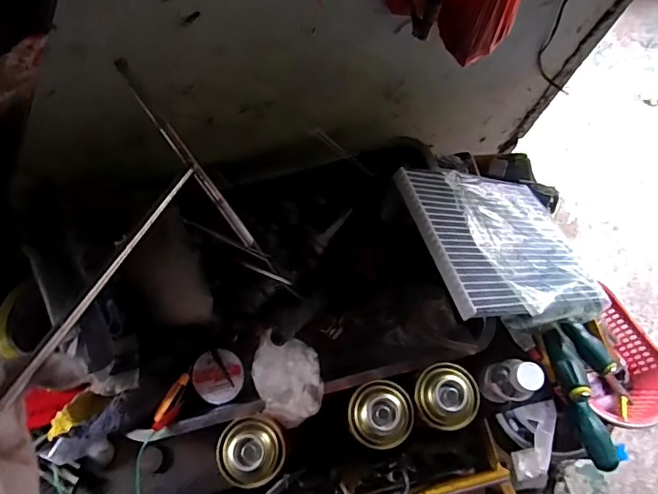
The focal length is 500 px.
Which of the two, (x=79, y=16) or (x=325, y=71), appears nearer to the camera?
(x=79, y=16)

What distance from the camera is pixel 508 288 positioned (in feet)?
1.74

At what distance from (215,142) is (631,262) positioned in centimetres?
133.1

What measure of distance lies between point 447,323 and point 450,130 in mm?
372

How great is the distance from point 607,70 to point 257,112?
5.104 feet

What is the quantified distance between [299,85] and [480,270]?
28.6cm

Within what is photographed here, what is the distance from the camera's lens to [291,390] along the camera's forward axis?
1.772ft

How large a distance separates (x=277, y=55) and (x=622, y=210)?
1.38 meters

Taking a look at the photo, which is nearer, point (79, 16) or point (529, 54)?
point (79, 16)

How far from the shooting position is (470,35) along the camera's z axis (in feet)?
1.60

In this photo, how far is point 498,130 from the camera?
89.5 centimetres

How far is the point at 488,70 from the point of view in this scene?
681mm

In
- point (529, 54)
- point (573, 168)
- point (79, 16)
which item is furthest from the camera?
point (573, 168)

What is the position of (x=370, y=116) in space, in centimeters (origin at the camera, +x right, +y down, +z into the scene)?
(5.7, -18.0, 67.9)

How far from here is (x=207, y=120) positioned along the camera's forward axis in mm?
564

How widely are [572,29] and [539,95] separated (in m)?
0.17

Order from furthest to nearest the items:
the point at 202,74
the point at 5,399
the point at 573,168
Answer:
the point at 573,168, the point at 202,74, the point at 5,399

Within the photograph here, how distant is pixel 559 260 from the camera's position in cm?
61.4

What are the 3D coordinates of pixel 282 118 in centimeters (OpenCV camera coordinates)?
(-5.7, -15.7, 60.0)

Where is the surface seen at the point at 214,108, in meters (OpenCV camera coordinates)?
(-0.130, -0.157, 0.553)

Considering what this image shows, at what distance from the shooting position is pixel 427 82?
0.66 m

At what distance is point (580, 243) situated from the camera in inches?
57.44

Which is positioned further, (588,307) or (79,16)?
(588,307)
